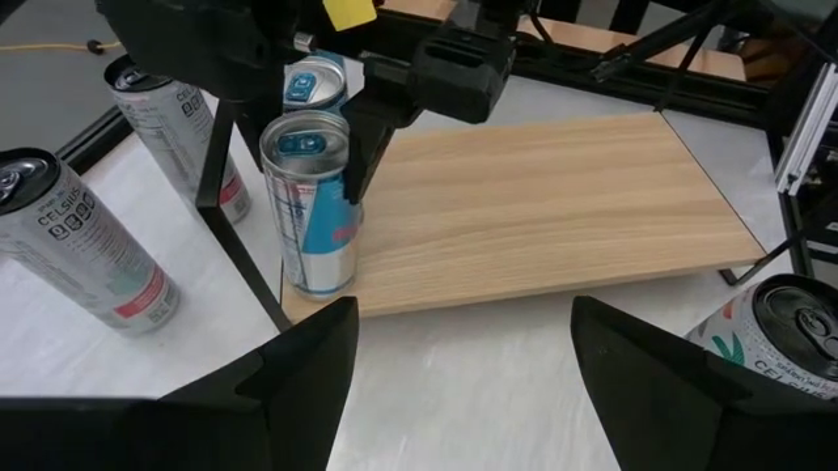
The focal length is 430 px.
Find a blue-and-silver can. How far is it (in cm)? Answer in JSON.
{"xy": [304, 143], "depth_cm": 22.7}
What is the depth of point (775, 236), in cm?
43.2
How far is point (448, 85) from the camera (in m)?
0.161
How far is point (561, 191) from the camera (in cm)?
39.2
